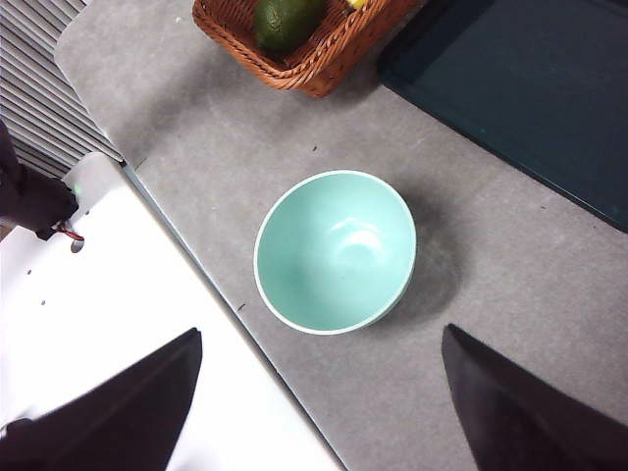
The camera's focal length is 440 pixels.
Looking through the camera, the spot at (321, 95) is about 42.2 cm away.
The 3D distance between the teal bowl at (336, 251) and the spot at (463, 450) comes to 16.7 cm.
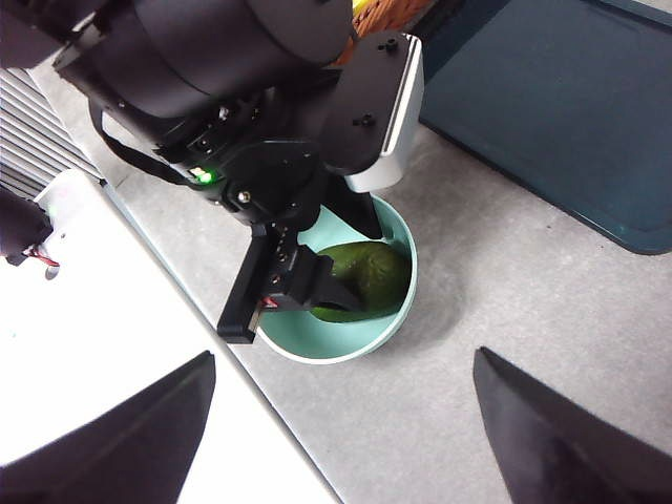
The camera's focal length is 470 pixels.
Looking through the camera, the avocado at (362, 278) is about 29.9 cm away.
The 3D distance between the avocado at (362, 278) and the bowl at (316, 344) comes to 6.0 cm.
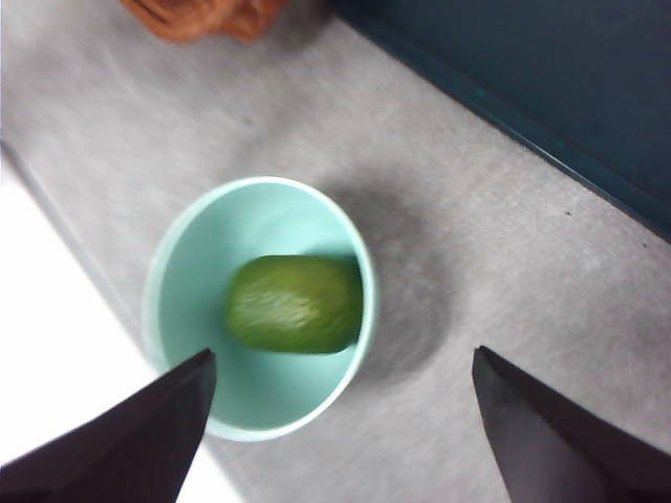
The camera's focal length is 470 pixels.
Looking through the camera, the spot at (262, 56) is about 31.0 cm away.
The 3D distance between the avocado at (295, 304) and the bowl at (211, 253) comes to 6.5 cm.
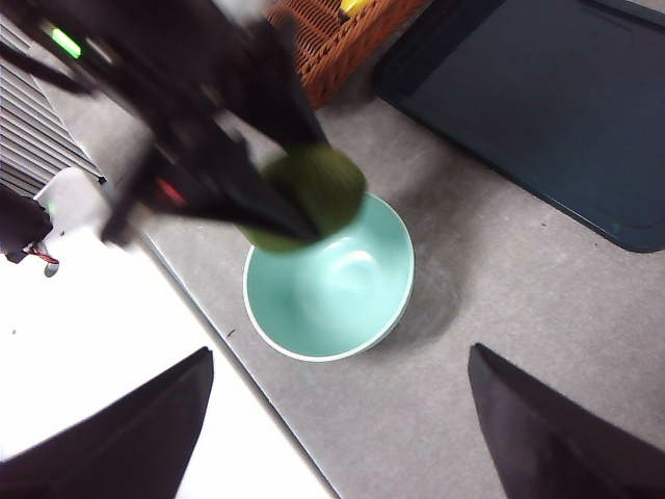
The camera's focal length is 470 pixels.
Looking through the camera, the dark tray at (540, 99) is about 35.2 cm away.
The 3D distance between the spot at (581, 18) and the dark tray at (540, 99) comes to 7.7 cm.
